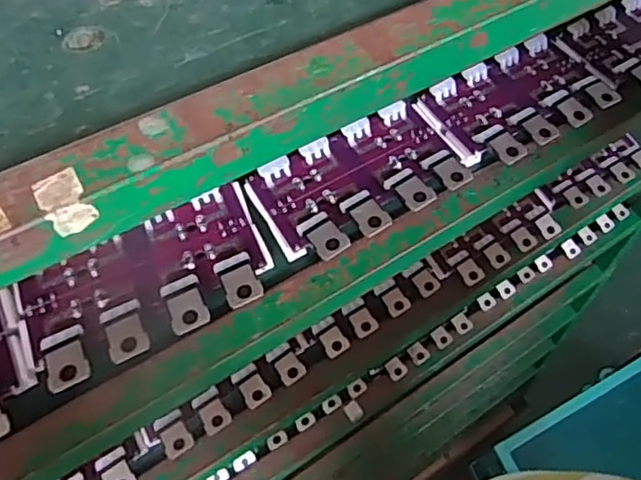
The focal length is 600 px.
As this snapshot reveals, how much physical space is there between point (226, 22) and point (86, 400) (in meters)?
0.172

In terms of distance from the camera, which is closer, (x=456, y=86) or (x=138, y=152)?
(x=138, y=152)

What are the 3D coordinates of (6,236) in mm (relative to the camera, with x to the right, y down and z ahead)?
(-73, -2, 163)

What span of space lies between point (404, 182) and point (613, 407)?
96.2 cm

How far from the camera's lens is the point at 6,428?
10.94 inches

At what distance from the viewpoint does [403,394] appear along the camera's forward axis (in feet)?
1.806

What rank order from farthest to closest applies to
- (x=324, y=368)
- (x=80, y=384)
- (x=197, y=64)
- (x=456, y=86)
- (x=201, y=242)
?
(x=324, y=368), (x=456, y=86), (x=201, y=242), (x=80, y=384), (x=197, y=64)

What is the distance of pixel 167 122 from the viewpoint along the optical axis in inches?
6.85

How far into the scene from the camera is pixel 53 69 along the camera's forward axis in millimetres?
199

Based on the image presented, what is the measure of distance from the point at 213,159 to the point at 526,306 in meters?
0.474

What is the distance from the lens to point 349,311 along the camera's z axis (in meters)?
0.433

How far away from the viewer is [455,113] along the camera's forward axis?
0.337m

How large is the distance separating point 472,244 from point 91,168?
13.01 inches

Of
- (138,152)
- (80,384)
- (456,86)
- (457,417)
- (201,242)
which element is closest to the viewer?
(138,152)

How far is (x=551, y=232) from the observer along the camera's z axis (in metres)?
0.442

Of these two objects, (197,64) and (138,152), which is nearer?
(138,152)

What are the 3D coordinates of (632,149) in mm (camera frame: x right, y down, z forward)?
(264, -76, 469)

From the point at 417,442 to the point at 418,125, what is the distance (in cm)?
78.6

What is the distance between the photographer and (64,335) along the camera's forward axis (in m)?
0.292

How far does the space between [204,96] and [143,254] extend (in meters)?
0.150

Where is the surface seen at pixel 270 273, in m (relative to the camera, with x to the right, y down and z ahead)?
(-0.022, 0.015, 0.312)

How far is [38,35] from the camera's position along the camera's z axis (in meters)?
0.207
